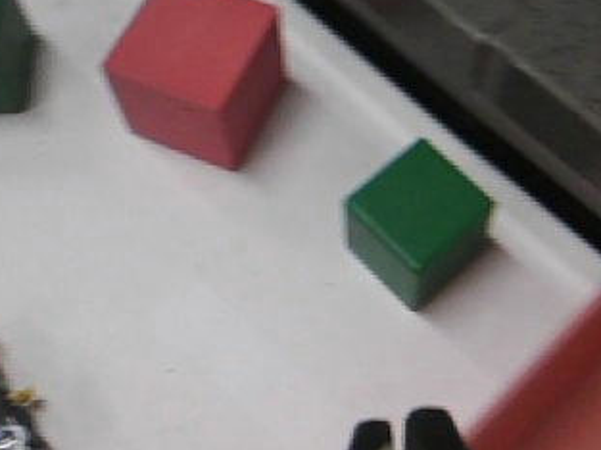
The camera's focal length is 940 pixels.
Estimate how far pixel (425, 341) lies from pixel (436, 10) in the physical scene.
=> 6 inches.
Estimate how far pixel (62, 252) lies from pixel (269, 299) in the physical scene.
=> 4 inches.
Estimate how far pixel (121, 429) lies from pixel (565, 116) in the physical scene.
=> 9 inches.
Judge whether pixel (121, 429) lies more than 20 inches away from the camera.
=> No.
How far from the camera would you say pixel (386, 324) is?
=> 17 inches.
In terms of depth, which comes first from the camera: pixel (269, 299) or pixel (565, 116)?
=> Pixel (565, 116).
does the camera sit more than 40 inches from pixel (436, 10)
=> No.
What's the camera's distance to pixel (425, 341)?
=> 17 inches.
